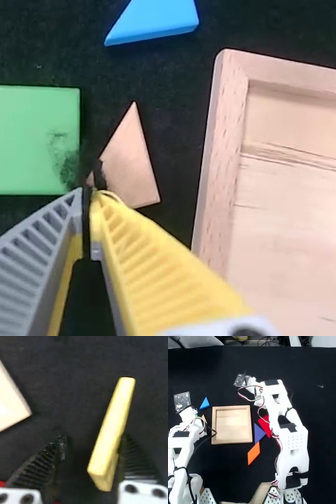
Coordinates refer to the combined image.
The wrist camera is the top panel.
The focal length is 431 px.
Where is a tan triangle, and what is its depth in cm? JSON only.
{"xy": [128, 160], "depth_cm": 14.1}
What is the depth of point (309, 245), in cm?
14.9
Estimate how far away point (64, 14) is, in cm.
15.2
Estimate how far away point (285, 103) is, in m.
0.154
